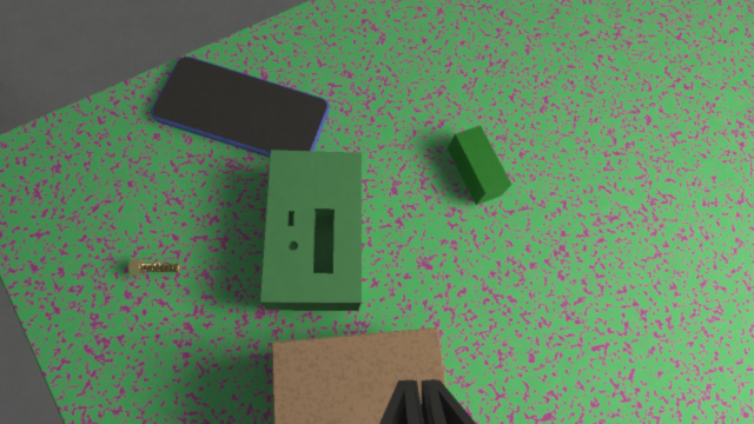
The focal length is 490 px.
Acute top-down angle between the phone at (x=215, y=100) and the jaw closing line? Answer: About 18°.
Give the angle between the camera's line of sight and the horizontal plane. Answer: About 70°.
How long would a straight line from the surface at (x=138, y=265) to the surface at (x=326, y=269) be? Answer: About 15 centimeters.
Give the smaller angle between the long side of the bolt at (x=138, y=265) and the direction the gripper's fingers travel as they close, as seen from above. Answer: About 1°.
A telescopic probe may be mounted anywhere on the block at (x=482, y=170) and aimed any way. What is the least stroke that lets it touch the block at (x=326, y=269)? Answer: About 9 centimeters.
